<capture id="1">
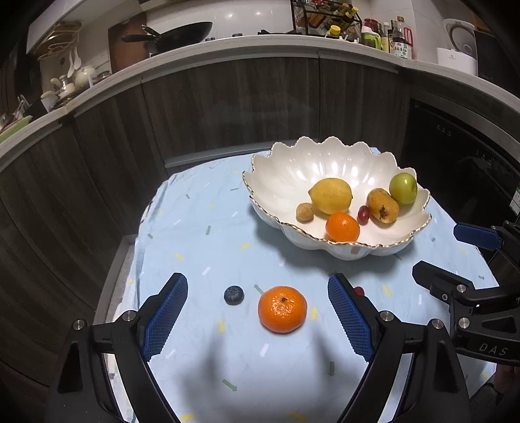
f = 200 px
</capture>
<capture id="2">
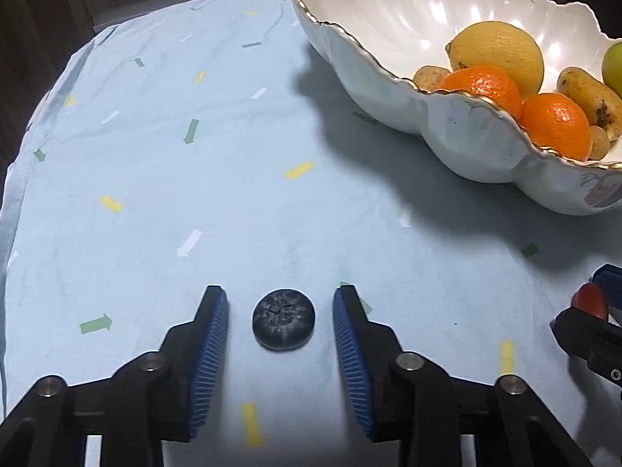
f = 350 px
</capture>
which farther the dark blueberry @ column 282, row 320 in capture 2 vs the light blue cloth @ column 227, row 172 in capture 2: the light blue cloth
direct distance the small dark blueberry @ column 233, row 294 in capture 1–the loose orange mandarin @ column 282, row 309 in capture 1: 6 cm
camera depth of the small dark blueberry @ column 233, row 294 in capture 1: 20 cm
